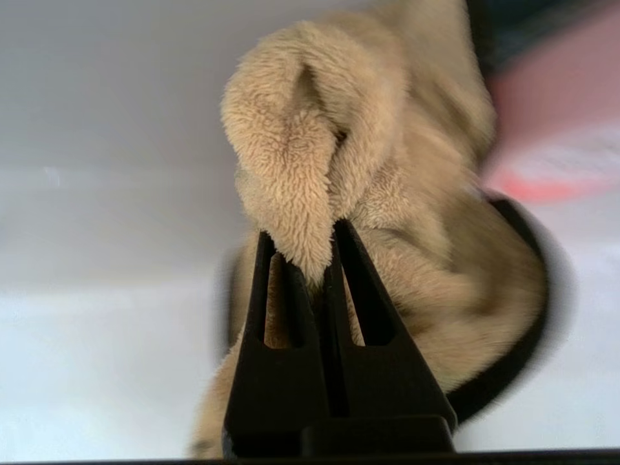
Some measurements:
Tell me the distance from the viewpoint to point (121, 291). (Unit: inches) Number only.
9.9
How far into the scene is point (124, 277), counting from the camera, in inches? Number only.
10.0
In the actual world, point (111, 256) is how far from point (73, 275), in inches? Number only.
1.0
